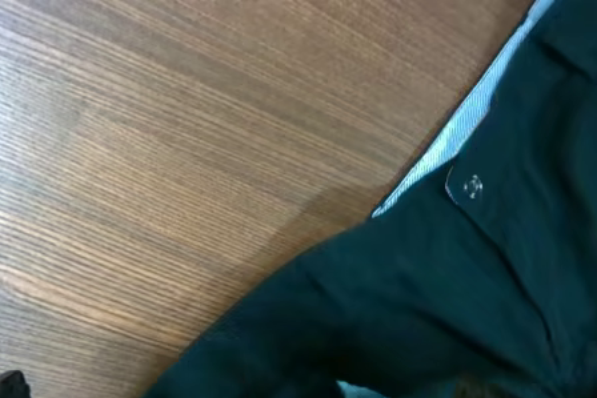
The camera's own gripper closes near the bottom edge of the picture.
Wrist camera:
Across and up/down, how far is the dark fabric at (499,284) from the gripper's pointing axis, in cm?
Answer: Move the gripper 17.2 centimeters right and 8.1 centimeters down.
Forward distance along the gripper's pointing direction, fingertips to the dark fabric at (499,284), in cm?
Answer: Approx. 17.6 centimeters.
